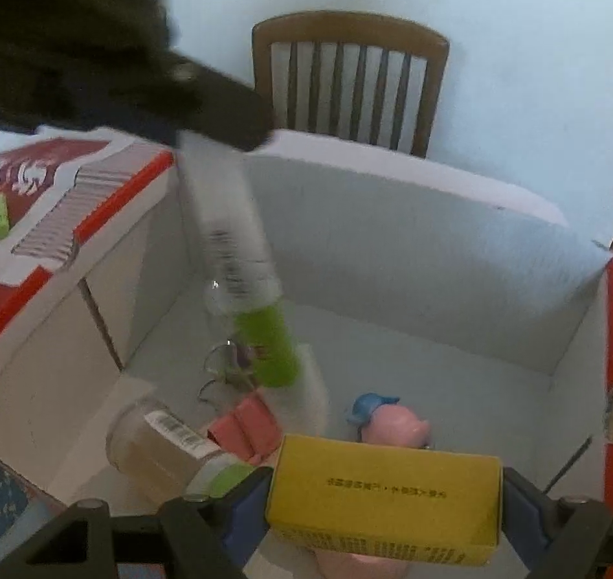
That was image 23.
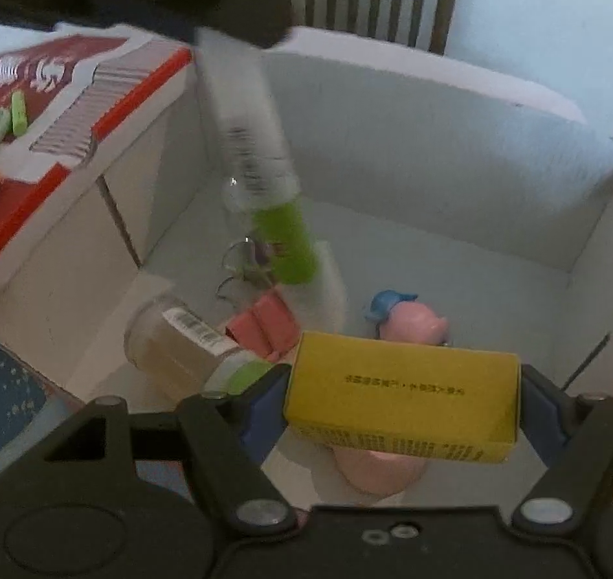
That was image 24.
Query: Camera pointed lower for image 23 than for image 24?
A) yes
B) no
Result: B
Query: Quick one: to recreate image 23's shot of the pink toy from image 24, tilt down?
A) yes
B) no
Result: B
